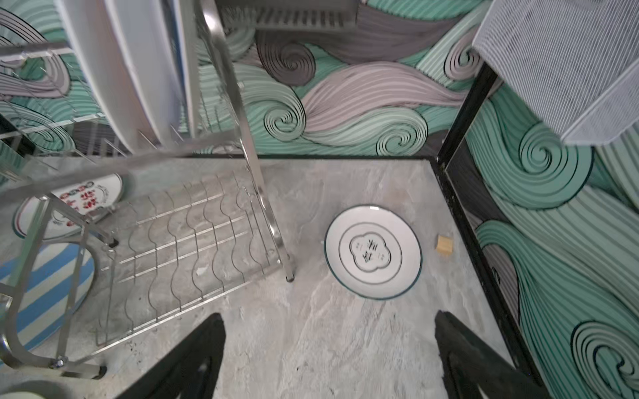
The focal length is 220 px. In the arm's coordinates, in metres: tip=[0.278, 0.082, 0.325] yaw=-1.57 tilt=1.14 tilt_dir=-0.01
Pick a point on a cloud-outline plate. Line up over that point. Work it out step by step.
Cloud-outline plate: pixel (373, 251)
Where the gripper would land: (321, 371)
Gap right in the image ≈ 0.109 m
Gap up in the image ≈ 0.191 m
Image right, in the arm's axes = (cos(yaw), sin(yaw)) = (cos(-1.57), sin(-1.57)) = (0.001, -1.000)
Image up, in the arm's axes = (-sin(yaw), cos(yaw)) = (1.000, 0.001)
Move = gap right · image right + gap up · image up = 0.109 · (0.001, -1.000) + 0.191 · (1.000, 0.001) = (0.191, -0.109) m
Target = tip + move = (0.278, 0.082) + (0.191, -0.109) = (0.469, -0.027) m
Distance to move = √(0.191² + (-0.109)²) = 0.220 m
Lined up before the move (within 0.02 m)? 0.220 ≥ 0.02, so no
